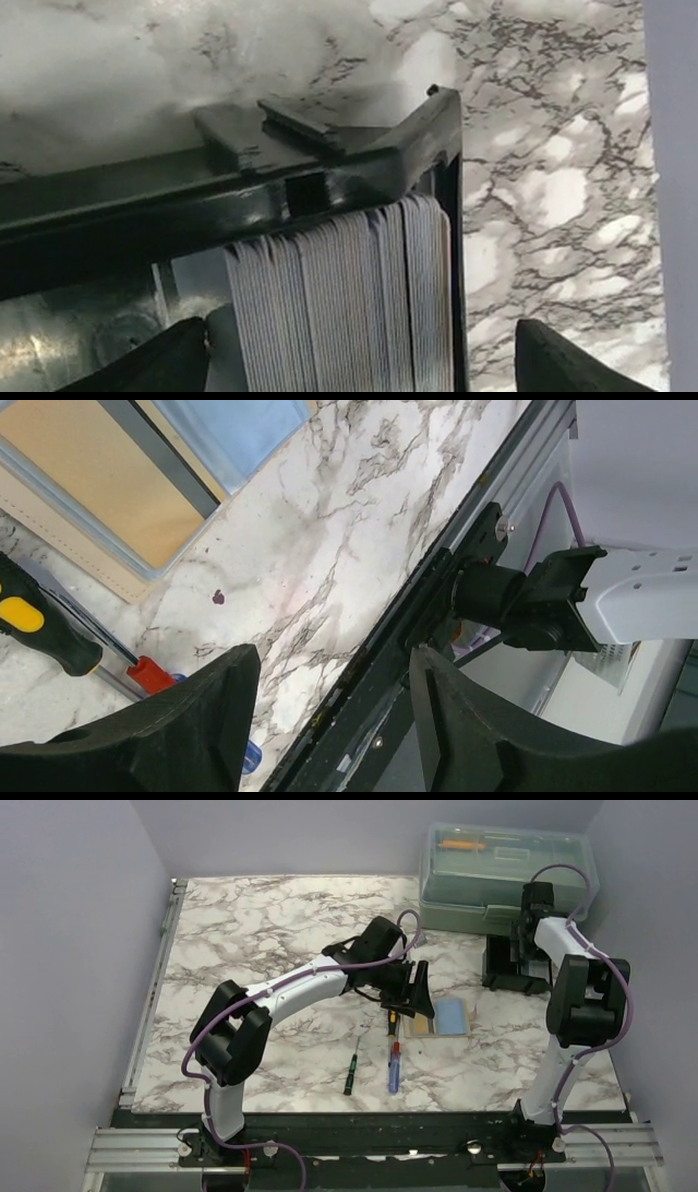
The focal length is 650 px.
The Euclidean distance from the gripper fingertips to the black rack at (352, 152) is 49 mm.
